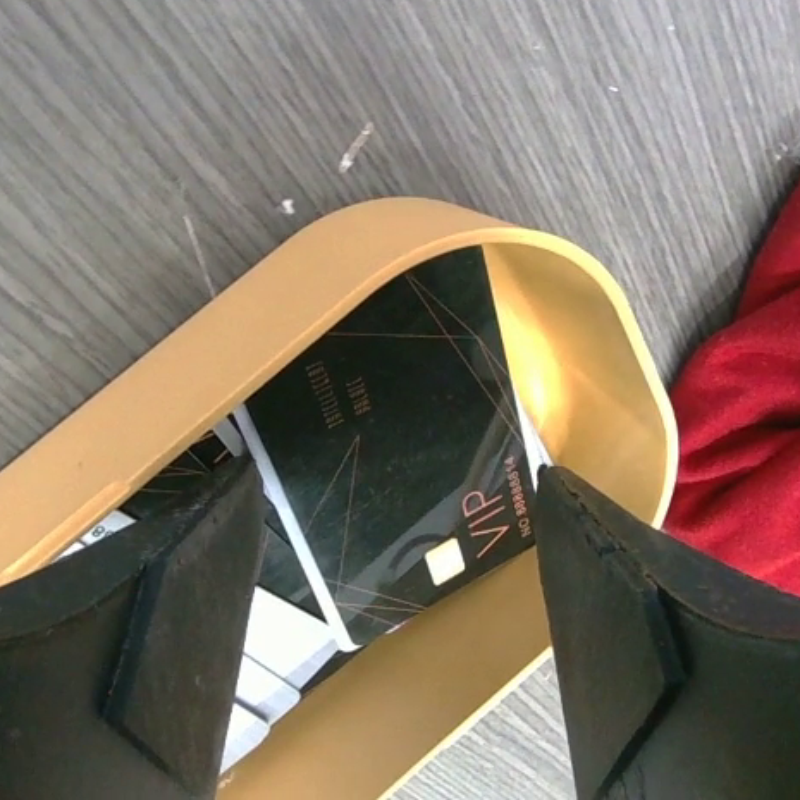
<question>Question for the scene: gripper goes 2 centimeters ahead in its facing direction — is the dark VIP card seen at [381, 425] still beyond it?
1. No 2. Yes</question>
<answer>1. No</answer>
